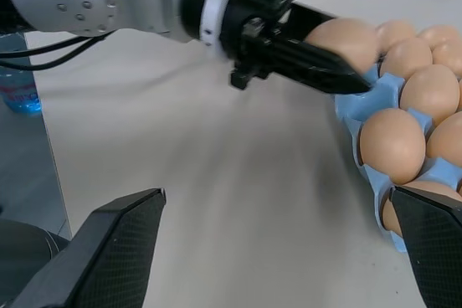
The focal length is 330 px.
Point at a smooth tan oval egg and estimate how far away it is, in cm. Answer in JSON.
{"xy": [430, 91], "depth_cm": 23.9}
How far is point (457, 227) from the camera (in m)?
0.07
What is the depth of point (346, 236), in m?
0.21
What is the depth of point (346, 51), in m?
0.20
